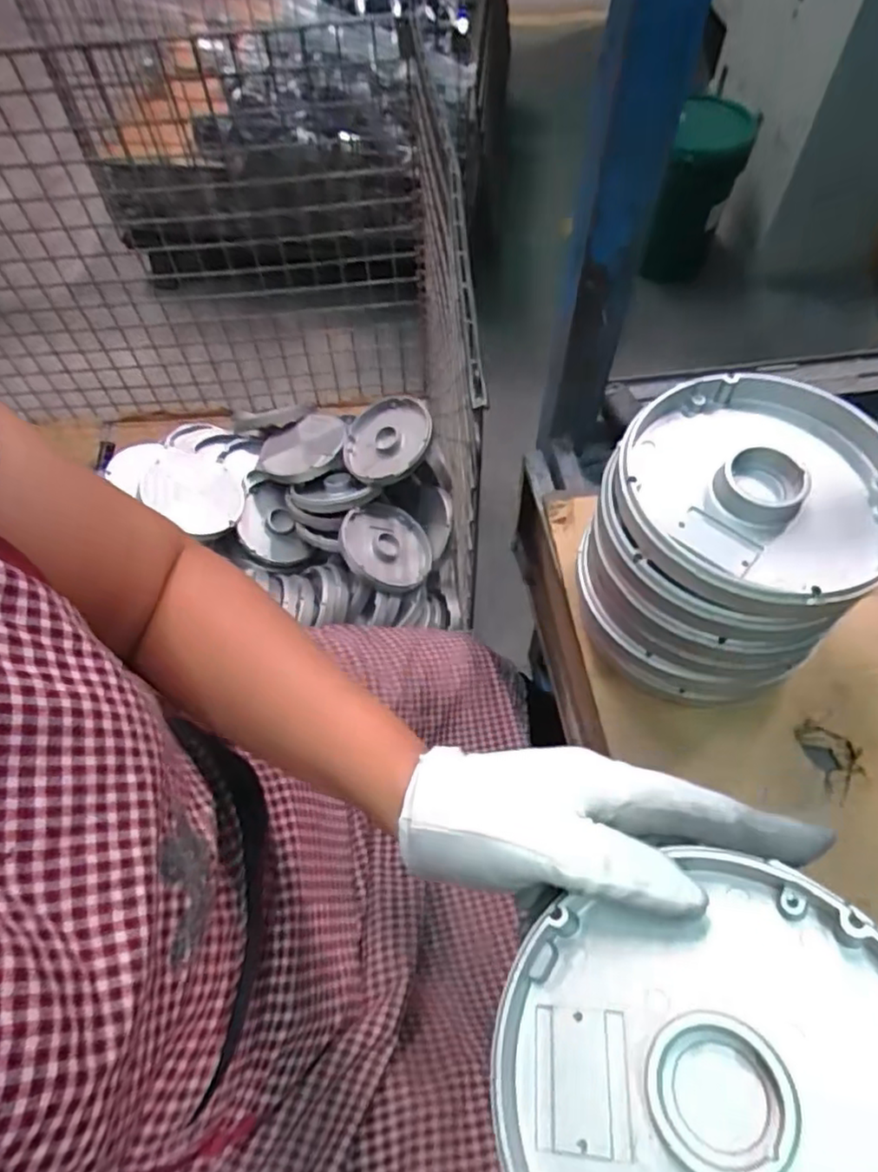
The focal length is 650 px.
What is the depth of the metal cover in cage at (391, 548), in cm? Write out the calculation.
Opposite edges: (339, 549), (431, 549)
Actual size ≈ 13.2 cm
Size in the image = 431 − 339 = 92 px
Depth = focal length × actual size / size in the image = 650 × 13.2 / 92 = 93.3 cm
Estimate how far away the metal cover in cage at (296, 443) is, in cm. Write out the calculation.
Opposite edges: (261, 471), (345, 424)
Actual size ≈ 14.7 cm
Size in the image = √((345 − 261)² + (471 − 424)²) = 96 px
Depth = focal length × actual size / size in the image = 650 × 14.7 / 96 = 99.5 cm
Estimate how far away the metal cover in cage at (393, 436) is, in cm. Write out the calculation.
Opposite edges: (344, 443), (430, 443)
Actual size ≈ 12.5 cm
Size in the image = 430 − 344 = 86 px
Depth = focal length × actual size / size in the image = 650 × 12.5 / 86 = 94.5 cm
